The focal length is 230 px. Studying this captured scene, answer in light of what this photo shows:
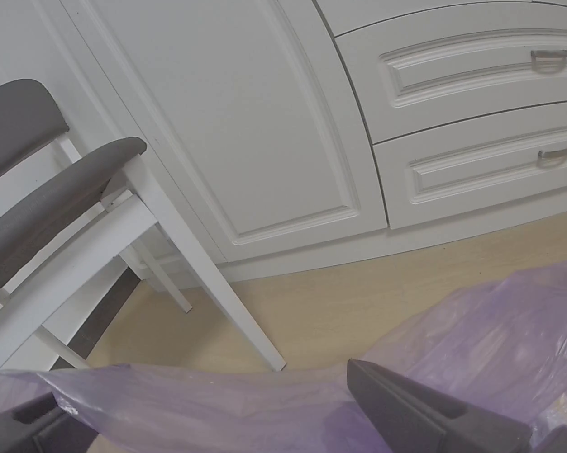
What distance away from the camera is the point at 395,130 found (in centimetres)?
38.0

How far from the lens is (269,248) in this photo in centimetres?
56.5

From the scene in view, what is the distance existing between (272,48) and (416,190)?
0.35m

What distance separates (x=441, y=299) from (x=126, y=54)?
751mm

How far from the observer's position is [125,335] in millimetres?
631

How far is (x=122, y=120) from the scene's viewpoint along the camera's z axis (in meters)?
0.41

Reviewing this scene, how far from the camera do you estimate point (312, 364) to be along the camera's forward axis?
385 mm

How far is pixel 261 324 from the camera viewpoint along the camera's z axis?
0.51 meters

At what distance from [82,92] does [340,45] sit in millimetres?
537

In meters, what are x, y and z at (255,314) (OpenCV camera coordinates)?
(-0.063, 0.212, 0.537)

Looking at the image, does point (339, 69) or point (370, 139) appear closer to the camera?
point (339, 69)

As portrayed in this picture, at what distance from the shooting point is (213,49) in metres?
0.33

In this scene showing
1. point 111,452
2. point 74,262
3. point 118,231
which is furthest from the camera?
point 111,452

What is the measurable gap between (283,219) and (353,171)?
0.17 meters

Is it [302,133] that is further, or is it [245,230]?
[245,230]

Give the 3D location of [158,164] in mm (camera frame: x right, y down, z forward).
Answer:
(-274, -145, 470)

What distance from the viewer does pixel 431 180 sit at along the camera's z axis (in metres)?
0.42

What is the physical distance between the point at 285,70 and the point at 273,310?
19.06 inches

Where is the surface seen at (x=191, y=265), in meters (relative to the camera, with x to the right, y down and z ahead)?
(-0.107, 0.045, 0.257)

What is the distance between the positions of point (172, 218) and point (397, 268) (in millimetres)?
467

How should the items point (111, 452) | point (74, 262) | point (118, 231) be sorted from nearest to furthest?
1. point (74, 262)
2. point (118, 231)
3. point (111, 452)

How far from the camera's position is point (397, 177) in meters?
0.42

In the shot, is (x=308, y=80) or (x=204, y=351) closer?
(x=308, y=80)
